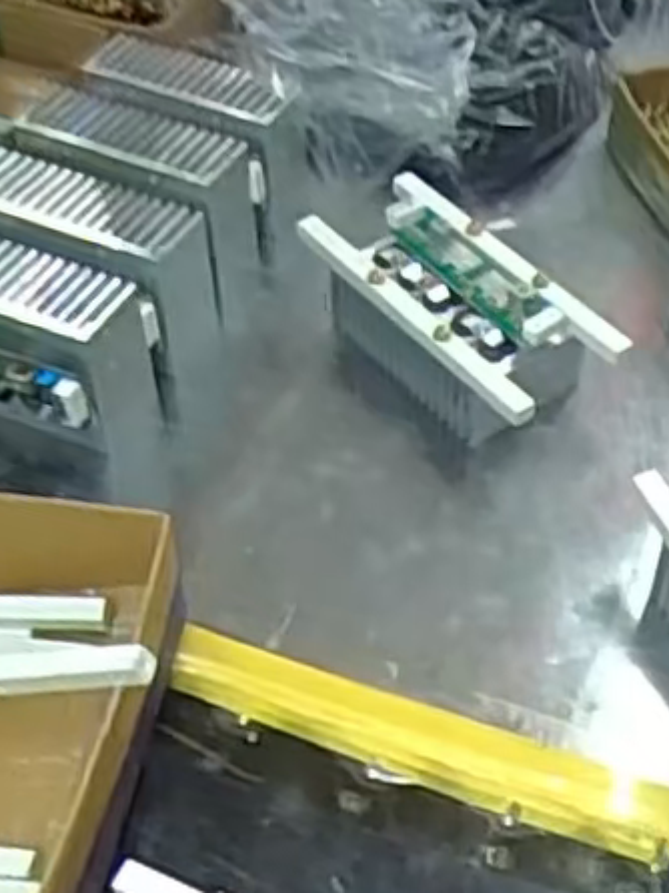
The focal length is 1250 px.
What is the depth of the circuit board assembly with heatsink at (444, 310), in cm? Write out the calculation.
Endpoints: (308, 214), (542, 418)
Real size ≈ 16.6 cm
Size in the image = √((542 - 308)² + (418 - 214)²) = 310 px
Distance = focal length · real size / size in the image = 1250 · 16.6 / 310 = 66.9 cm
